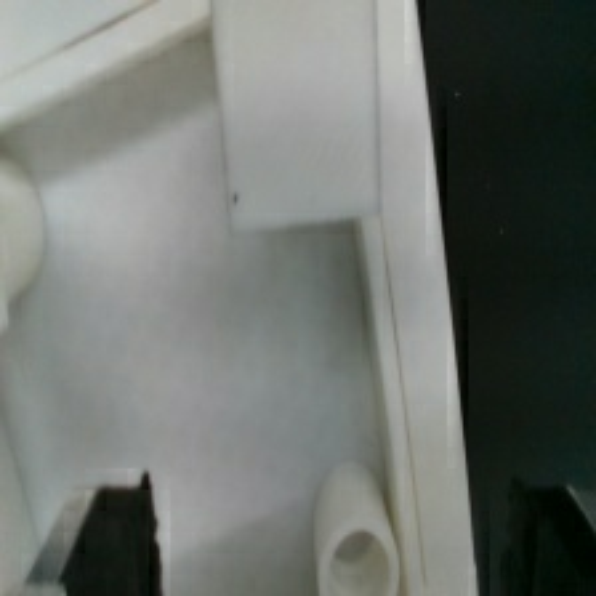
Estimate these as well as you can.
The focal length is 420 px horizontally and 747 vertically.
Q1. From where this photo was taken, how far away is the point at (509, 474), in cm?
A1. 20.2 centimeters.

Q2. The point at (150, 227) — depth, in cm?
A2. 16.8 centimeters.

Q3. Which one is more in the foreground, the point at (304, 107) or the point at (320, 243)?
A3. The point at (304, 107).

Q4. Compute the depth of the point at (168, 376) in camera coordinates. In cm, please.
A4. 17.8 centimeters.

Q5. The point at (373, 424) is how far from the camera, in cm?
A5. 18.7 centimeters.

